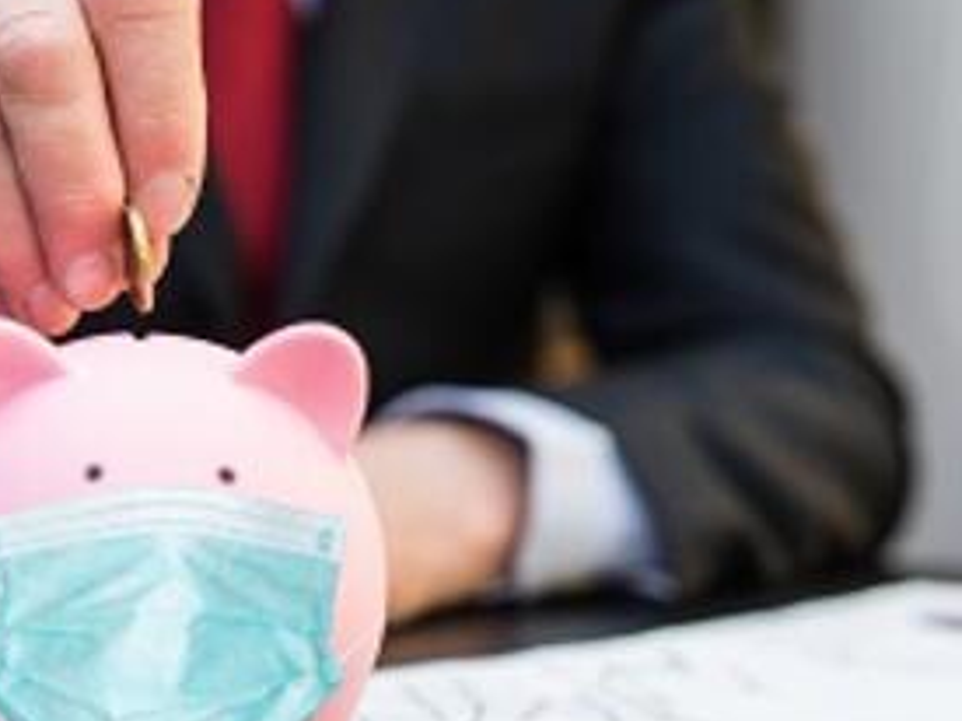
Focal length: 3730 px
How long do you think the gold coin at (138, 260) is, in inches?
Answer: 0.9 in
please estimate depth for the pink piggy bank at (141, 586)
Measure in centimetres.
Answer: 71.3 cm
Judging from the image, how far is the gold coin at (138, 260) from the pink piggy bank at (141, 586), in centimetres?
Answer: 8.8 cm
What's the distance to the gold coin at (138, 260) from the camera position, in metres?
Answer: 0.774 m
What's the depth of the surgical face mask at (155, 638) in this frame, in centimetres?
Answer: 70.9 cm
